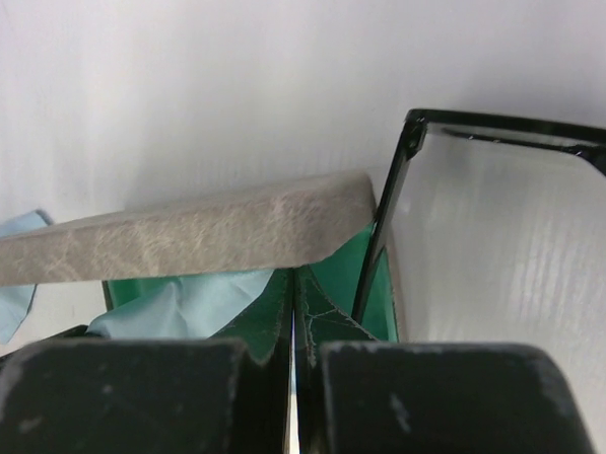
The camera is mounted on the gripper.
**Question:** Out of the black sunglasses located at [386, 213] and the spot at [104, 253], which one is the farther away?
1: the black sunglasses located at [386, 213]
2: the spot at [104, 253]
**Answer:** 1

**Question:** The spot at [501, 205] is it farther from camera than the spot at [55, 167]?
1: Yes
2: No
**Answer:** 2

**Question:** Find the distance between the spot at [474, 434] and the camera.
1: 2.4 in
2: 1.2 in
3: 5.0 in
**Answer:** 2

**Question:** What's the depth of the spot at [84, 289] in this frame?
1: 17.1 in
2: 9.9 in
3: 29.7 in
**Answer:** 2

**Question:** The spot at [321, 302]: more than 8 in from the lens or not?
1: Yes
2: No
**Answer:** 2

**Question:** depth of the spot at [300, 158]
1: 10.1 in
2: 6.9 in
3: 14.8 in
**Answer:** 2

